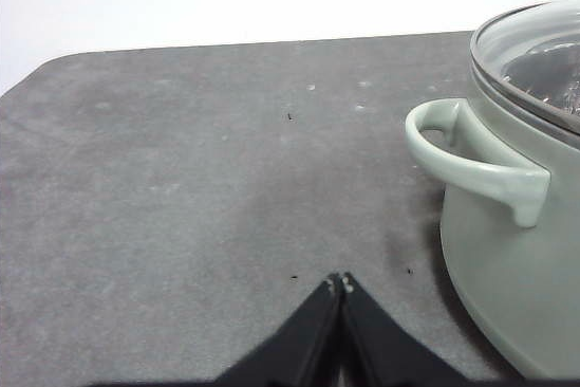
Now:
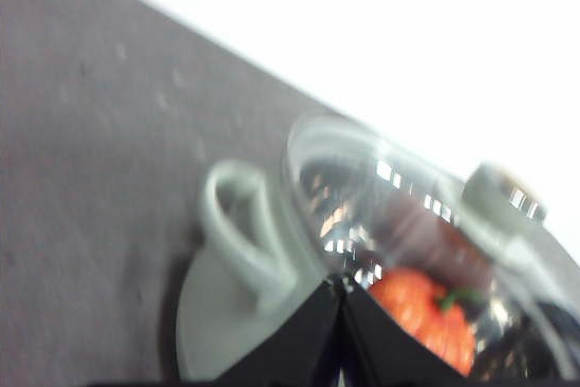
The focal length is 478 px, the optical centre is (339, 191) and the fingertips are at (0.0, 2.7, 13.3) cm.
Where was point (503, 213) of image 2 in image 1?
out of view
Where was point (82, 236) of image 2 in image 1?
[341, 238]
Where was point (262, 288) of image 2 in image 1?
[511, 193]
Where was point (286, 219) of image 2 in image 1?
[511, 118]
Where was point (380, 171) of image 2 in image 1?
out of view
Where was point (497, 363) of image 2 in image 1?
out of view
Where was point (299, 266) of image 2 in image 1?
[548, 157]
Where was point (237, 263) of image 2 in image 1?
[470, 179]
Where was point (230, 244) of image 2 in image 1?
[452, 162]
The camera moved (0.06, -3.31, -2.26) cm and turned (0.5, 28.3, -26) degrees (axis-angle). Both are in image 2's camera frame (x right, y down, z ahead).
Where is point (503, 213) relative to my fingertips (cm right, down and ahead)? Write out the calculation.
Match in image 1: out of view, so can't triangulate
Depth by eye ≈ 27.8 cm
Right of the camera = (x - centre x) · depth / focal length = (503 - 339) · 27.8 / 478 = 9.5 cm
Down from the camera = (y - centre y) · depth / focal length = (213 - 191) · 27.8 / 478 = 1.3 cm
Offset = (right, down, depth) - fingertips = (9.5, 1.3, 27.8) - (0.0, 2.7, 13.3) = (9.5, -1.4, 14.5) cm
Between the fingers? no
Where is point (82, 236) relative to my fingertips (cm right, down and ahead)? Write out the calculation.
Match in image 1: (341, 238)
Lens distortion: small
With the camera's turn undone = (341, 238) rotated by (-0.5, -28.3, 26) degrees = (67, 186)
Parallax in y = 186 - 236 = -50 px
Pixels from centre = 186 - 191 = -5 px
Depth = (focal length · move down - pixels from centre · move ahead) / parallax = (478 · (-3.31) - (-5) · (-2.26)) / (-50) = (-1582.18 - 11.3) / (-50) = -1593.48 / (-50) = 31.9 cm
Right of the camera ≈ -17.0 cm
Down from the camera ≈ 2.9 cm
Offset = (right, down, depth) - fingertips = (-17.0, 2.9, 31.9) - (0.0, 2.7, 13.3) = (-17.0, 0.2, 18.6) cm
Between the fingers? no
